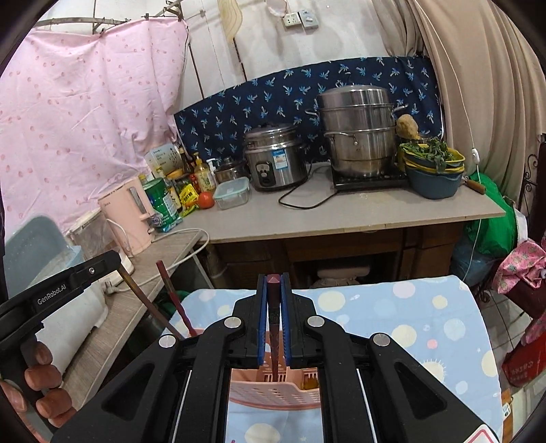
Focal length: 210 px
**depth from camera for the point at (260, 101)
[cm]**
91.7

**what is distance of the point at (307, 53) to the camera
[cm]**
81.7

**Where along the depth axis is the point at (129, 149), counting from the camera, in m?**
0.781

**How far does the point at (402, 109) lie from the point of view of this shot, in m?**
0.746

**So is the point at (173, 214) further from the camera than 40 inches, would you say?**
nope

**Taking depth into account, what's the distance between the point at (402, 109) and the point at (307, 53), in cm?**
56.7

